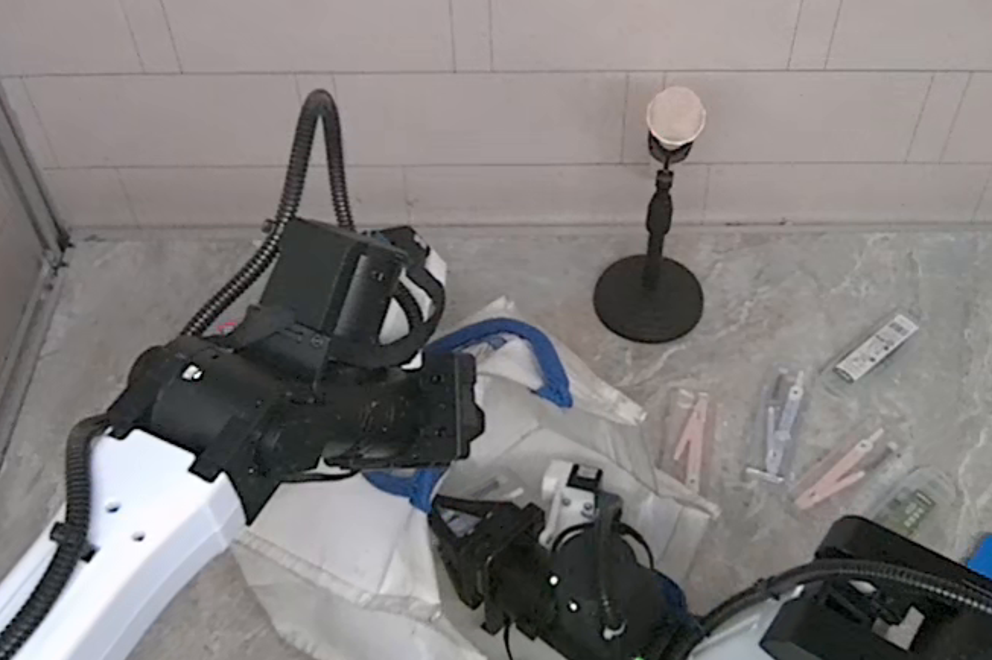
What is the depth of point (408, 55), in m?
1.103
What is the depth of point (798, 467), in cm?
102.9
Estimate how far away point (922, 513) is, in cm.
98.4
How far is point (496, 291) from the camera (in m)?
1.172
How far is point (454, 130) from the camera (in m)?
1.153
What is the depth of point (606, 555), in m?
0.742
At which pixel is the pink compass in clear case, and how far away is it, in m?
(834, 479), 1.016 m
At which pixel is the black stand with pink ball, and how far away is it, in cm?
(653, 295), 115.2 cm
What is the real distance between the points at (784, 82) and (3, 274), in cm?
82.5
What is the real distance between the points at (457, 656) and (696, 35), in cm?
63.3
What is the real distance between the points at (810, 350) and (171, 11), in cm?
70.0
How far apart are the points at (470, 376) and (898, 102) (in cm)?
67.8
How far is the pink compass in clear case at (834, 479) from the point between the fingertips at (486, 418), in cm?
40.5
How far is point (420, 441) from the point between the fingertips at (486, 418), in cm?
10.1
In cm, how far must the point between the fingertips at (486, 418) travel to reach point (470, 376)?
10.1
